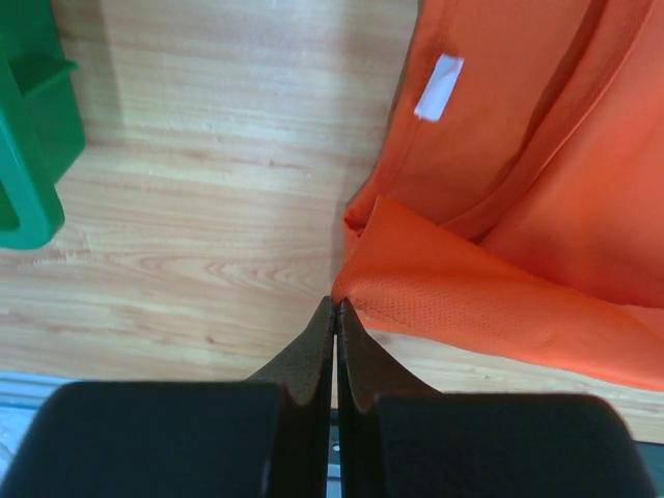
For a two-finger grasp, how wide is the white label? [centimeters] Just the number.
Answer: 1.0
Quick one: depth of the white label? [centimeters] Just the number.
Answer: 16.6
